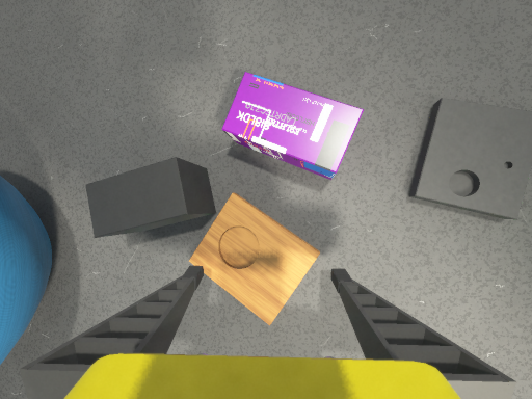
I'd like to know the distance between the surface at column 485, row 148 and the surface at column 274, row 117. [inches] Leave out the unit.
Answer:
5
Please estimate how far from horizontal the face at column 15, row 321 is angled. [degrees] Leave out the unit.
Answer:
60
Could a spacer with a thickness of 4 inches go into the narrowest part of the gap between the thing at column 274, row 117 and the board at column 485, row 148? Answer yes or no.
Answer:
No.
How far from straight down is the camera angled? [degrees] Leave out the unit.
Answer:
11
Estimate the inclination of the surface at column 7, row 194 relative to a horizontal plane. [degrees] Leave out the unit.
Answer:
58
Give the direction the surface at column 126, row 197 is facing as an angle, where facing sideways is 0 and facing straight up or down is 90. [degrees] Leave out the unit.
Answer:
90
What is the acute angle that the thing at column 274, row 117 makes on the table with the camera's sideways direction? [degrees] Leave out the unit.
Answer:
23
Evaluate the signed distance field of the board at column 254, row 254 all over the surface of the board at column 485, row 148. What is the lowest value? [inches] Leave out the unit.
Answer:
3
